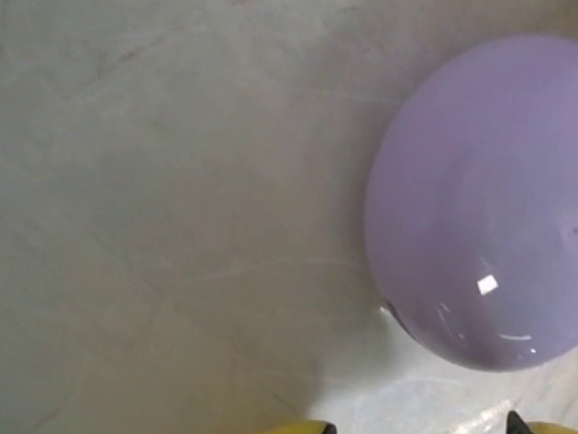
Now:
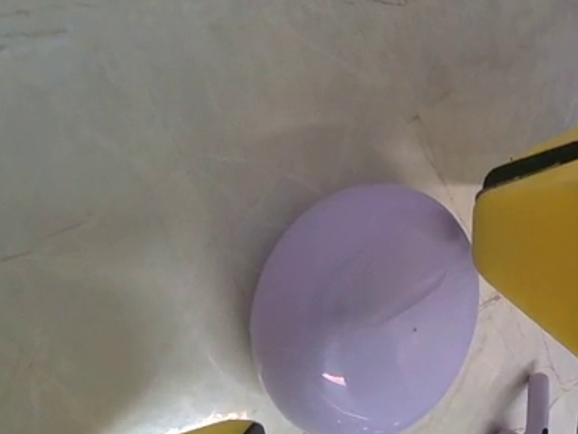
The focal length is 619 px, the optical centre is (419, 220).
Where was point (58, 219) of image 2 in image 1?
[32, 414]
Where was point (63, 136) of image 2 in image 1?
[1, 328]
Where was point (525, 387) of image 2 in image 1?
out of view
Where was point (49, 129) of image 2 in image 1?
out of view
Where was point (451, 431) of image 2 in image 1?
out of view
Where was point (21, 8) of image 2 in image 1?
out of view
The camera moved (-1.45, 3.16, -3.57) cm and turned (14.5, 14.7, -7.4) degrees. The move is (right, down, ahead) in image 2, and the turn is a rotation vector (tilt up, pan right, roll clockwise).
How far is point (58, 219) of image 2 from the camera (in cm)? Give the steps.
Same point in image 1: (32, 414)
Lens distortion: small
Without the rotation = (32, 414) rotated by (-14.5, -14.7, 7.4) degrees = (-365, 599)
Parallax in x = -365 - 58 = -423 px
Pixels from centre = -365 - 419 = -784 px
Depth = (focal length * move right - pixels from centre * move ahead) / parallax = (619 * (-1.45) - (-784) * (-3.57)) / (-423) = (-897.55 - 2798.88) / (-423) = -3696.43 / (-423) = 8.7 cm
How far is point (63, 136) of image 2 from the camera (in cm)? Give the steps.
Same point in image 1: (1, 328)
Lens distortion: too large to triangulate
Depth: about 8.5 cm
